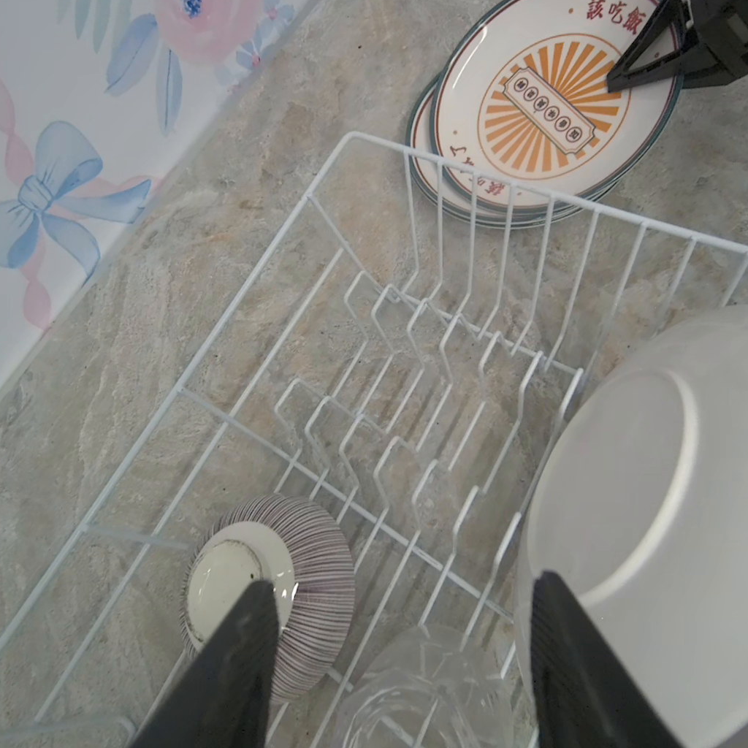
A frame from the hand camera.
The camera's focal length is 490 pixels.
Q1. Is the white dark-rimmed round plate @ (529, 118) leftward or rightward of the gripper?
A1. Right for the white dark-rimmed round plate @ (529, 118).

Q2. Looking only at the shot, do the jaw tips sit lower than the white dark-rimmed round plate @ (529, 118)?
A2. Yes.

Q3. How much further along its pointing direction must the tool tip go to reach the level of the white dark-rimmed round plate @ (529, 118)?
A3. 395 mm.

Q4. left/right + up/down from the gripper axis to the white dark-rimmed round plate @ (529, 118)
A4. The gripper should go 124 mm right and 45 mm up.

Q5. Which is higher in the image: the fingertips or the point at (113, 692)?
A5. In the image, the fingertips appear higher than the point at (113, 692).

